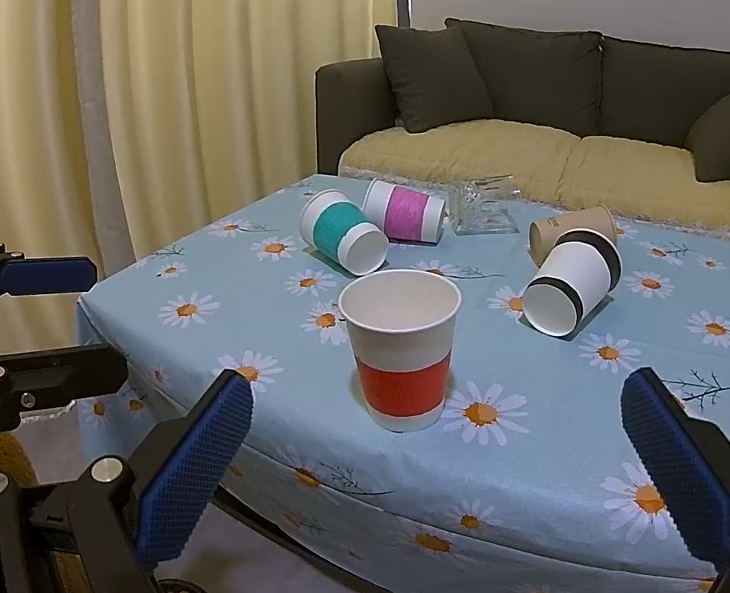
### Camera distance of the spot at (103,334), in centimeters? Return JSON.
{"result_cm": 46.4}

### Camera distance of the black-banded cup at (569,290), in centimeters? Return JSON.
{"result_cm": 34.9}

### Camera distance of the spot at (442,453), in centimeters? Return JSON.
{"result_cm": 28.3}

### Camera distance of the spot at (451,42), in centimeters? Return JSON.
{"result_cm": 122.5}

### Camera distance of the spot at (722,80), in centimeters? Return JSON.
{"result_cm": 90.3}

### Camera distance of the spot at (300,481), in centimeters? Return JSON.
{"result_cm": 34.2}

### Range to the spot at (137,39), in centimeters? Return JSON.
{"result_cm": 81.6}

